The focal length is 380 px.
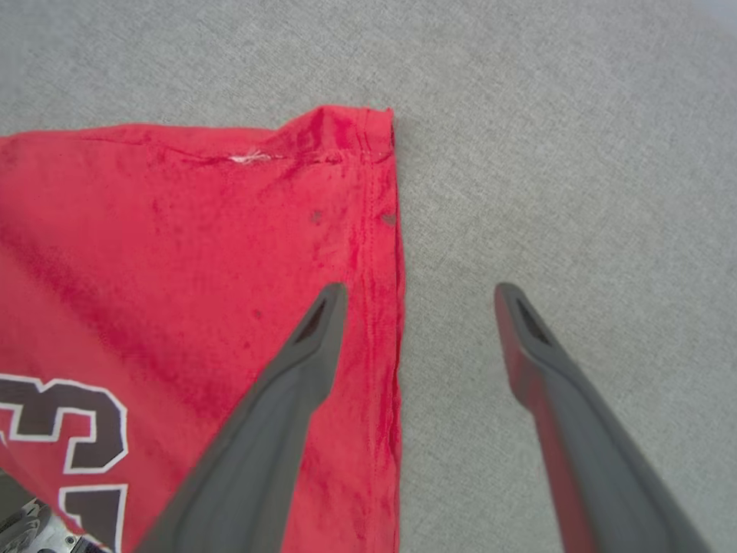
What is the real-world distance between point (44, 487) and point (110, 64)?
22.3cm

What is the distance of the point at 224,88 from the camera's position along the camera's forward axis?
211mm

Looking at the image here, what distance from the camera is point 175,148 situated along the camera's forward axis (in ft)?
0.693

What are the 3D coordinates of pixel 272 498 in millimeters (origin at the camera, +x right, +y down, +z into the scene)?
(-16, 37, 64)

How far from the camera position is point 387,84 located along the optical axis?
20.9 cm

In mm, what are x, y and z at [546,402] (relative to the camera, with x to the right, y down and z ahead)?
(36, 25, 71)

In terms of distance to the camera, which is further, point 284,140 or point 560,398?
point 284,140

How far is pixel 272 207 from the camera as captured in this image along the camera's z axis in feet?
0.690

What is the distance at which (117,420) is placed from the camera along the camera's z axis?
209mm

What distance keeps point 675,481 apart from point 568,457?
0.816 ft

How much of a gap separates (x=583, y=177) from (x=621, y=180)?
0.083 feet

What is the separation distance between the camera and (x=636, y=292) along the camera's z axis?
21.0cm

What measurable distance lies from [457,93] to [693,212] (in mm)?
167

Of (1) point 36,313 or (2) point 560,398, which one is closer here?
(2) point 560,398

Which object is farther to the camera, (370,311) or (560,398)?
(370,311)

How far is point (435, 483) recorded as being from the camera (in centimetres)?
21.8

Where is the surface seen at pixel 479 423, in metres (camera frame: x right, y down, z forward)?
(0.066, 0.087, 0.215)

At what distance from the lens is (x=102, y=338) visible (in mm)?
214

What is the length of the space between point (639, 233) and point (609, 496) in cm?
21.1

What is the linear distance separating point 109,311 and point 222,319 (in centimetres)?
5.9

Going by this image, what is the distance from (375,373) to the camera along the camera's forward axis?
8.33 inches
